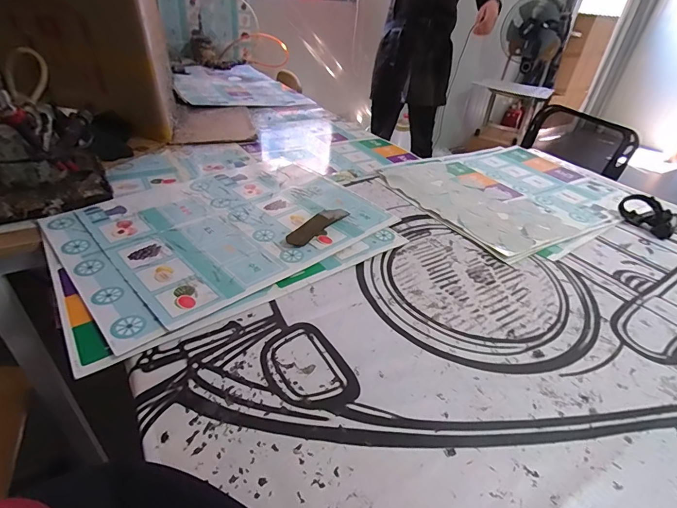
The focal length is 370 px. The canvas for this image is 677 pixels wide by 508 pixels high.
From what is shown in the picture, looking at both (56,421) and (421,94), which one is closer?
(56,421)

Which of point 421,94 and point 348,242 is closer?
point 348,242

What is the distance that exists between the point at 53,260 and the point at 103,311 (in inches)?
5.96

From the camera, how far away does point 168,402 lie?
1.319 ft

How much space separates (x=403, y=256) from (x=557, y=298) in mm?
246

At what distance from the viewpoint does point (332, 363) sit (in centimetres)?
46.1

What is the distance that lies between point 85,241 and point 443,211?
65.0 cm

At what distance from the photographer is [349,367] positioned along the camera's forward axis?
457 mm

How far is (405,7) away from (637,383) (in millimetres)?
1722

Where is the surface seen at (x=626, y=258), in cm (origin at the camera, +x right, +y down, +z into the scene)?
(52.9, 0.8, 68.7)

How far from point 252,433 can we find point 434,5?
5.688 feet

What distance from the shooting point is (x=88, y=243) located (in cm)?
60.1

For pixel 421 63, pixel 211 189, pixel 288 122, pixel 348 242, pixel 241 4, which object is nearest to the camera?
pixel 348 242

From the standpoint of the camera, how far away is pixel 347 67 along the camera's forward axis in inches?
91.21

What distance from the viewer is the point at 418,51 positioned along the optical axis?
1.637 metres

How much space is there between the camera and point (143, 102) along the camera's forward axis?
3.887 ft

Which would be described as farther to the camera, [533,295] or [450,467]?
[533,295]

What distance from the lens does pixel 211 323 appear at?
49.4 centimetres

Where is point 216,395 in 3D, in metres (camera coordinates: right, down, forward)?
(-0.134, 0.156, 0.411)

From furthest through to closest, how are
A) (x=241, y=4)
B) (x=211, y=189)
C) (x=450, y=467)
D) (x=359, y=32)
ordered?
(x=359, y=32), (x=241, y=4), (x=211, y=189), (x=450, y=467)

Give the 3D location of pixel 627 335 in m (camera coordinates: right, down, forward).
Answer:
(0.407, 0.114, 0.527)

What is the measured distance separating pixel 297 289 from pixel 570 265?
47.5 cm

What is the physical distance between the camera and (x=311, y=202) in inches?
30.28
